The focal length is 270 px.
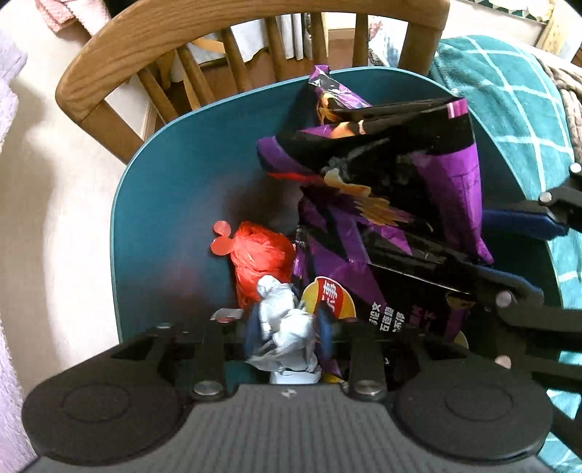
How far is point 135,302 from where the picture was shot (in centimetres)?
12.1

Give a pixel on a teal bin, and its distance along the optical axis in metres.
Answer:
(174,174), 0.165 metres

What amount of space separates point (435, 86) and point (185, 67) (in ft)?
0.872

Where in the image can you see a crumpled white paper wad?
(284,320)

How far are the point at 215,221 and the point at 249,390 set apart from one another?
0.194m

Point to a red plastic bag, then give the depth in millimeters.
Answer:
(258, 254), 249 millimeters

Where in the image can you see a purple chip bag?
(385,203)

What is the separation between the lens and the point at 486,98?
0.909 ft

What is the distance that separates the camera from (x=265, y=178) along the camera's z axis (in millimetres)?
220

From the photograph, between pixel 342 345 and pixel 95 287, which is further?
pixel 95 287

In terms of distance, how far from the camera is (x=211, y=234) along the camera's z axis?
23.4 cm

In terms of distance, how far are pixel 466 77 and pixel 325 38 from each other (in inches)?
9.27

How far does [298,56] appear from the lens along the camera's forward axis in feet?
3.386

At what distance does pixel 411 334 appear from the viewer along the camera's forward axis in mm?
85

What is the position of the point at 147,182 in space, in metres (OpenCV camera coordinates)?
(-0.085, -0.036, 0.145)

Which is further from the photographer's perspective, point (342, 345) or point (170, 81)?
point (170, 81)

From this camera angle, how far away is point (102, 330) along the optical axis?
1.921 feet

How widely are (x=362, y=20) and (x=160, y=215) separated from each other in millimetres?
295

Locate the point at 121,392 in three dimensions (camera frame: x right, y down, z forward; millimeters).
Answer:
(-41, 37, 50)

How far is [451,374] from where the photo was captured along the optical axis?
0.185 feet

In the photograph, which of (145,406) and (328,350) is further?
(328,350)
